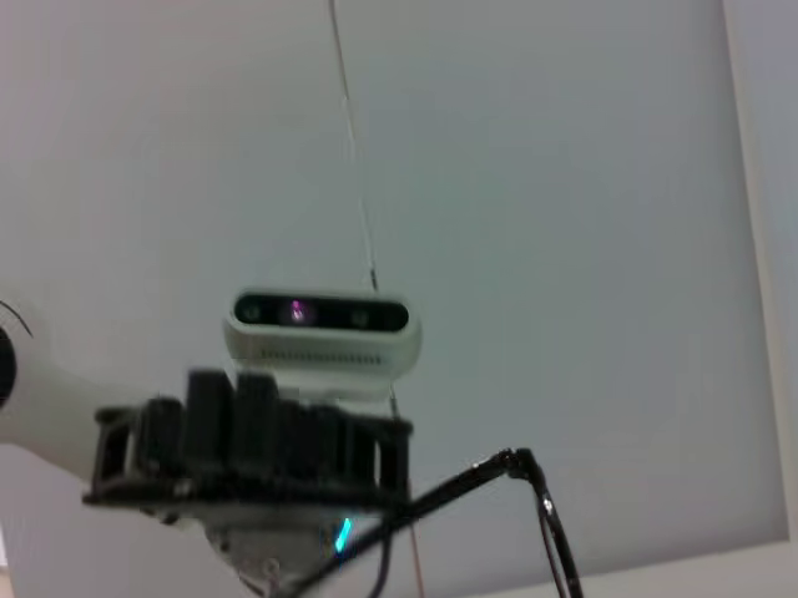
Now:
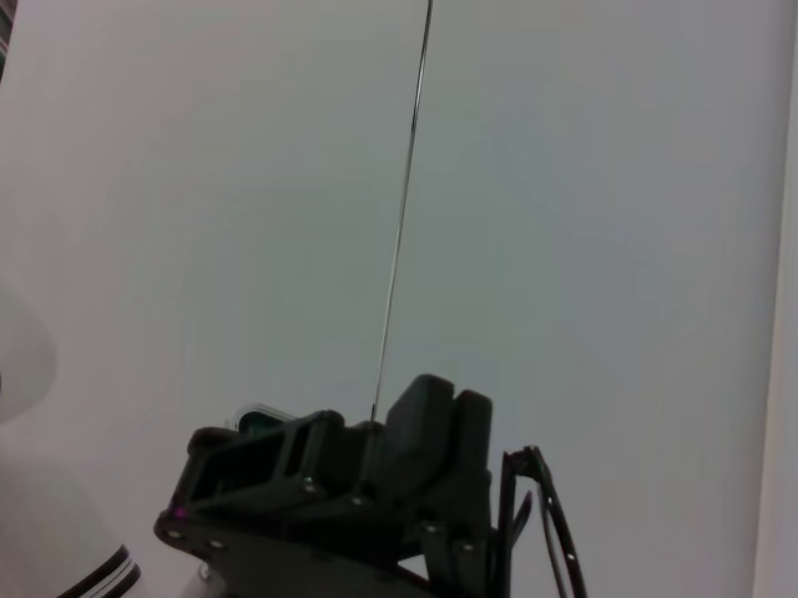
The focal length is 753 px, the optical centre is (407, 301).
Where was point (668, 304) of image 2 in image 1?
[628, 88]
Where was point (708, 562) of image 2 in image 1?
[716, 319]
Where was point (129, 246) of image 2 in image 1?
[97, 180]
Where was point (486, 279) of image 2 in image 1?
[446, 115]
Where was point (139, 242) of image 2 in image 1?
[105, 174]
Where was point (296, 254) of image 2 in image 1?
[257, 144]
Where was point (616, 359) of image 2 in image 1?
[589, 157]
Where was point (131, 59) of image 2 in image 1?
out of view
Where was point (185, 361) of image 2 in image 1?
[188, 274]
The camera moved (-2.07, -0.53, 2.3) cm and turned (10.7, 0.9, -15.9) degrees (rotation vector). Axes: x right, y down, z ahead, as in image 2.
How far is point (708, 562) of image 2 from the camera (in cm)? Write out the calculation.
Same point in image 1: (716, 319)
Lens distortion: small
With the camera's turn undone = (716, 319) rotated by (-10.7, -0.9, 15.9) degrees = (675, 545)
Disparity in x = 675 - 708 = -33 px
Pixels from centre = 675 - 407 = 268 px
Depth = (focal length · move right - pixels from centre · move ahead) / disparity = (753 · (-2.07) - 268 · 2.3) / (-33) = (-1558.71 - 616.4) / (-33) = -2175.11 / (-33) = 65.9 cm
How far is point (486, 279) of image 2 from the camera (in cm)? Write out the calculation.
Same point in image 1: (446, 115)
Lens distortion: small
With the camera's turn undone = (446, 115) rotated by (-10.7, -0.9, 15.9) degrees = (462, 273)
Disparity in x = 462 - 486 = -24 px
Pixels from centre = 462 - 407 = 55 px
Depth = (focal length · move right - pixels from centre · move ahead) / disparity = (753 · (-2.07) - 55 · 2.3) / (-24) = (-1558.71 - 126.5) / (-24) = -1685.21 / (-24) = 70.2 cm
